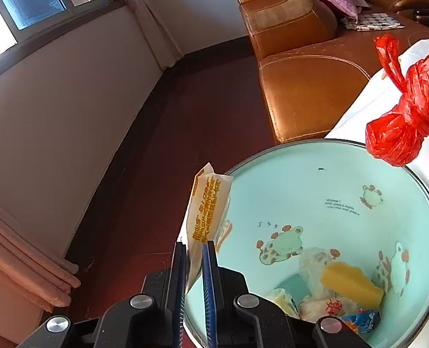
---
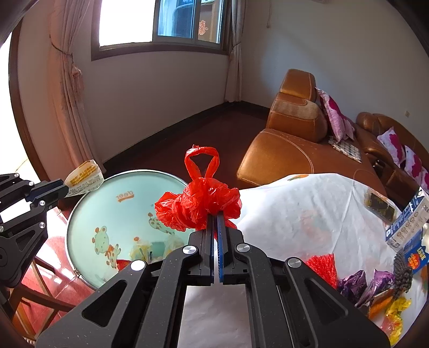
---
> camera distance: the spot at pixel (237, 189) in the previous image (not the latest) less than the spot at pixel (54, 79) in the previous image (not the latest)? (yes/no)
Yes
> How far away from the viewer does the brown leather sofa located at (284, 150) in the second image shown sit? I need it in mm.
Maybe 812 mm.
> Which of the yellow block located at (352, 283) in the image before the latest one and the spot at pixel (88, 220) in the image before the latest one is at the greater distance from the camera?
Probably the spot at pixel (88, 220) in the image before the latest one.
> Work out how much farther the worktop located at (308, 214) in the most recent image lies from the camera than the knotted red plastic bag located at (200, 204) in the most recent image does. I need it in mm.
Depth difference is 103 mm.
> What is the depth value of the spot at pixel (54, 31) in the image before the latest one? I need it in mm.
1125 mm or so.
